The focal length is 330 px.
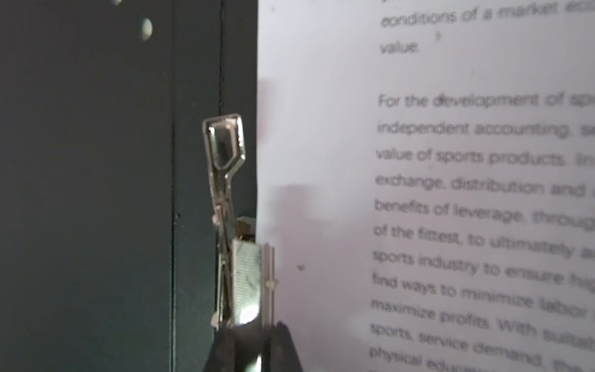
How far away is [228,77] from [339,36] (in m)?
0.039

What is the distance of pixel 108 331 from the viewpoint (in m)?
0.145

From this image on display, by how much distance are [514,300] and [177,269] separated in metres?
0.107

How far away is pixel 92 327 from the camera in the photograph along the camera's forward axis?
5.80 inches

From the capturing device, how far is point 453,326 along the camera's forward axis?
96mm

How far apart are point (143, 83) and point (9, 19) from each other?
3.62 inches

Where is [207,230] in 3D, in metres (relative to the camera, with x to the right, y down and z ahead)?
(-0.034, 0.015, 0.122)

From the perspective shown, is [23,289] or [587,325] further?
[23,289]

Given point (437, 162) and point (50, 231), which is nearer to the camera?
point (437, 162)

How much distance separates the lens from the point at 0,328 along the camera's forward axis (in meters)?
0.166

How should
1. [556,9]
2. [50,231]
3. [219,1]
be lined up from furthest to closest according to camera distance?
[50,231] → [219,1] → [556,9]

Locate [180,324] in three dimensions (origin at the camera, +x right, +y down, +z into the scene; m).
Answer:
(-0.048, 0.052, 0.132)

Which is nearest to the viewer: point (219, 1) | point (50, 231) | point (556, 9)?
point (556, 9)

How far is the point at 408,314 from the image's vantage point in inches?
3.88

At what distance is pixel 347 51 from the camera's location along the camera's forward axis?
9.5 cm

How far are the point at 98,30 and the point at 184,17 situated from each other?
0.147 feet

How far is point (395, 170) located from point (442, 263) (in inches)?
1.00

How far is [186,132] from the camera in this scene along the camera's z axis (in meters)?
0.119

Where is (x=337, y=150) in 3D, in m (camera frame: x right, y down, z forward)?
(0.011, -0.010, 0.098)

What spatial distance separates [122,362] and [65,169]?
0.086 metres

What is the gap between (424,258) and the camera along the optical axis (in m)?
0.096

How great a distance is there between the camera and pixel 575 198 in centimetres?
8.7
